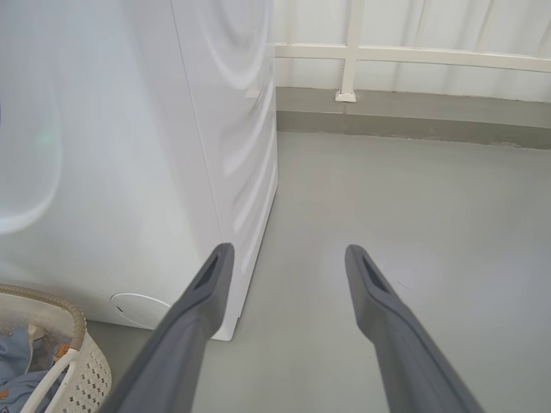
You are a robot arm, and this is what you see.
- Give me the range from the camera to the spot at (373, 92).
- The depth is 40.7in.
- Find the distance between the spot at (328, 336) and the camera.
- Estimated at 16.5in.
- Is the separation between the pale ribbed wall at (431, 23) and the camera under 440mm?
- No.
